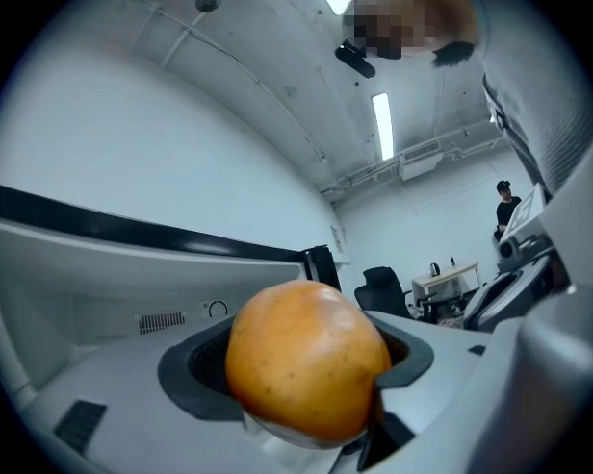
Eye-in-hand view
### Depth estimate for pixel (x=325, y=191), please.
a. 294 centimetres
b. 565 centimetres
a

### I'd like the distance from the camera to the fruit @ (x=307, y=360).
a. 3 centimetres
b. 5 centimetres
b

### farther from camera: pixel (x=325, y=211) or pixel (x=300, y=148)?
a. pixel (x=300, y=148)
b. pixel (x=325, y=211)
b

### pixel (x=278, y=140) further than 100 centimetres from cam
a. No
b. Yes
b

### Give the depth of pixel (x=167, y=244) relative to the camera.
a. 26 centimetres
b. 43 centimetres
c. 10 centimetres
d. 16 centimetres
c

### I want to know how far the fruit @ (x=307, y=360) is from pixel (x=296, y=210).
a. 182 centimetres
b. 93 centimetres
a

### Compare the depth of pixel (x=376, y=148) and pixel (x=296, y=210); which is closer to the camera?
a. pixel (x=296, y=210)
b. pixel (x=376, y=148)
a

